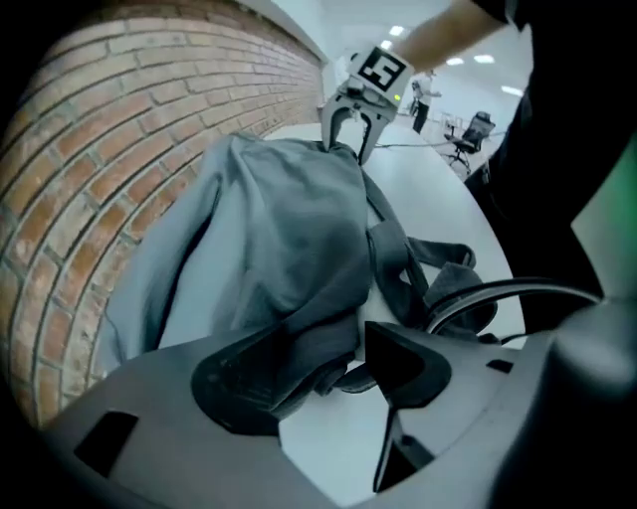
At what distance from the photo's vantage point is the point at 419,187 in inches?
8.46

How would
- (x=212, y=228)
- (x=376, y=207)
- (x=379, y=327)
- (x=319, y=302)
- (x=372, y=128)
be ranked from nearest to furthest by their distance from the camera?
1. (x=379, y=327)
2. (x=319, y=302)
3. (x=212, y=228)
4. (x=376, y=207)
5. (x=372, y=128)

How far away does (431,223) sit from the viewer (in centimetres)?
16.7

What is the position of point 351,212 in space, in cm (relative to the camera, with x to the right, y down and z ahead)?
(2.8, -3.8, 13.5)

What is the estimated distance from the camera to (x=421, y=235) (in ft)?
0.510

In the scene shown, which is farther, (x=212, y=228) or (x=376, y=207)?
(x=376, y=207)

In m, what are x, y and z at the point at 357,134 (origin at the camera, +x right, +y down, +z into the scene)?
(0.119, -0.394, 0.416)

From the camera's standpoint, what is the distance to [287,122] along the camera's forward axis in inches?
31.10

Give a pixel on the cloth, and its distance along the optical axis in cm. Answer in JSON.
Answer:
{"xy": [288, 250], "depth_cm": 12.3}

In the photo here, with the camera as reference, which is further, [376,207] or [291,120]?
[291,120]

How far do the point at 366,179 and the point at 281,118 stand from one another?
943 millimetres

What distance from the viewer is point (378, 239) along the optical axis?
128 mm

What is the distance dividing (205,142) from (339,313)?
0.568m

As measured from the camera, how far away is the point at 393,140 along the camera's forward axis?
377 mm

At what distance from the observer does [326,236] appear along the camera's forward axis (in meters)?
0.126

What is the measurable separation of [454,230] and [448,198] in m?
0.082

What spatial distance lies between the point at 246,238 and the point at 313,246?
60mm

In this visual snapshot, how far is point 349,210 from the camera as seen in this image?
0.447 ft
